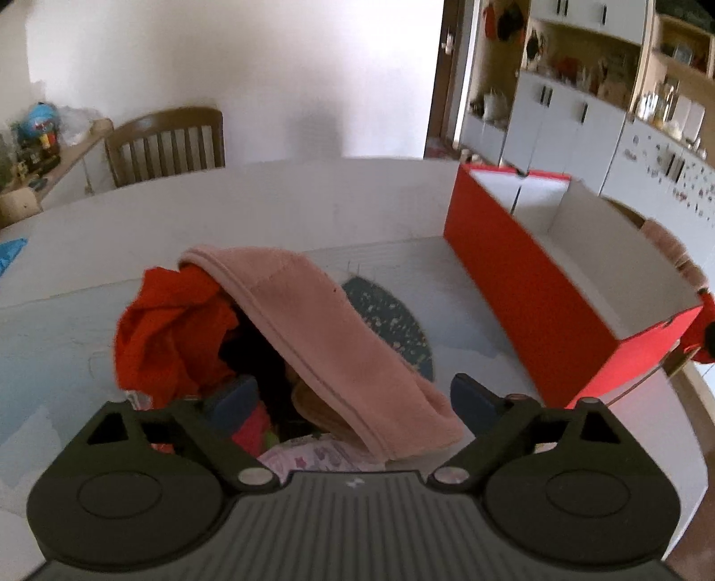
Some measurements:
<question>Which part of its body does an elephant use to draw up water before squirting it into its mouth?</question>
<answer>An elephant uses its trunk to draw up water.</answer>
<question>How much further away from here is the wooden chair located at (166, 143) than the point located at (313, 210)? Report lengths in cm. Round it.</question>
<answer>52 cm</answer>
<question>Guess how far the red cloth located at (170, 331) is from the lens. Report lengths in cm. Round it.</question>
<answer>15 cm</answer>
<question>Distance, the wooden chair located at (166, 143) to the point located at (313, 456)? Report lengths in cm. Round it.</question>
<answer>122 cm</answer>
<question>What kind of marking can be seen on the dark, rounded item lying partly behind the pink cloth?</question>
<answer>It has a speckled marking of light flecks on a dark greenish background.</answer>
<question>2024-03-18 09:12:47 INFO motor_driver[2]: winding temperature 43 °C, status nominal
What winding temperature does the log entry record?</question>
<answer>The log entry records a winding temperature of 43 °C.</answer>
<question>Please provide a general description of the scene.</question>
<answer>A pale table in a domestic room holds a pile of fabric items, with an open box standing to the right. A slatted wooden chair is behind the table near a white wall, and white cupboards and shelves line the right side of the room. The dark gripper occupies the bottom of the view.</answer>
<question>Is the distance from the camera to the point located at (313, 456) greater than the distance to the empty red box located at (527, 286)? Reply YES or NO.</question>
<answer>NO</answer>
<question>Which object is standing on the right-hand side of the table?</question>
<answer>It is an open box that is red on the outside and white on the inside.</answer>
